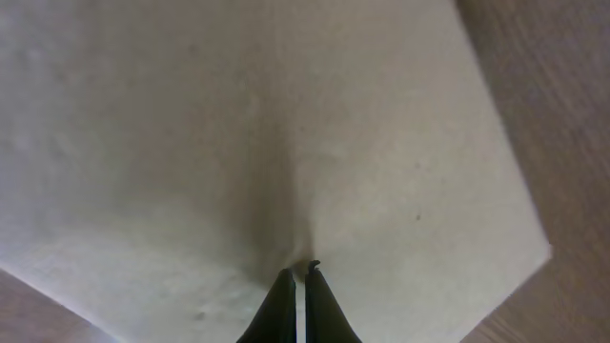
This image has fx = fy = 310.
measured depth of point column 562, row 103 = 22.5 cm.
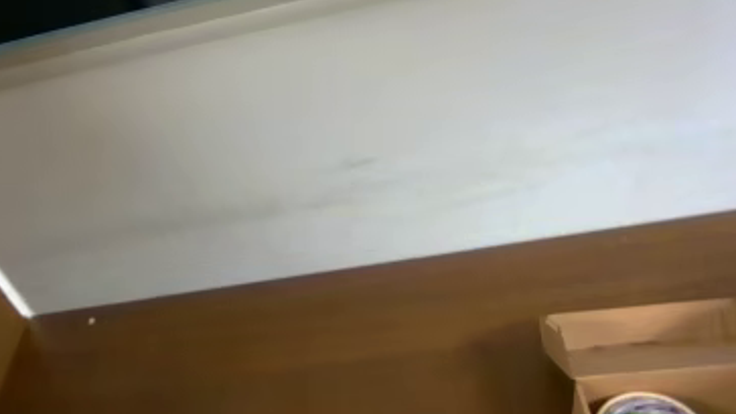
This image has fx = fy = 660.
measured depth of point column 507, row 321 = 79.0 cm.
